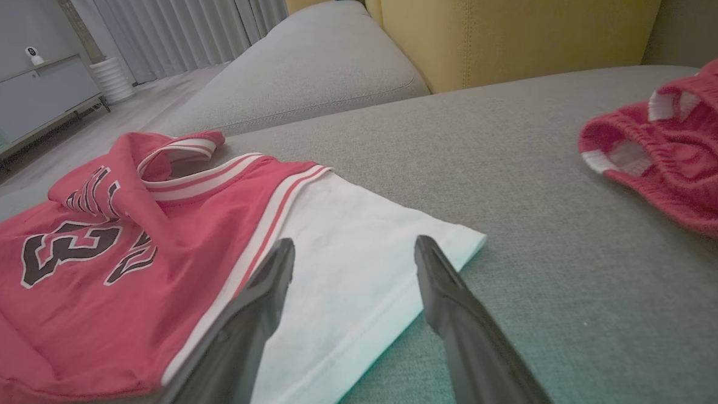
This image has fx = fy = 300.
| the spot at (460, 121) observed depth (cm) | 27.2 |
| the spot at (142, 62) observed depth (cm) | 335.1 |
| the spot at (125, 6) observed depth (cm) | 301.8 |
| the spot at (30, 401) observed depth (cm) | 11.5 |
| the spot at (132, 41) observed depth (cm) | 320.8 |
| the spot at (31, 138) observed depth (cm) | 193.6 |
